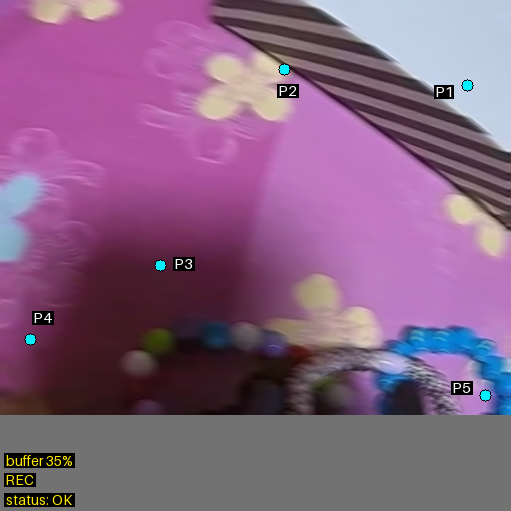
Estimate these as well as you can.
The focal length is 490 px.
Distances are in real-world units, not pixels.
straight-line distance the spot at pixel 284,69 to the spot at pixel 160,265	93 mm.
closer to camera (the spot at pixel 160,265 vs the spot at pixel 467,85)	The spot at pixel 160,265.
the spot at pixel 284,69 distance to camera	194 mm.
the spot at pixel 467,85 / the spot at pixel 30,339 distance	210 mm.
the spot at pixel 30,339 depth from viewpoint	142 mm.
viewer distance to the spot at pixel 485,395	162 mm.
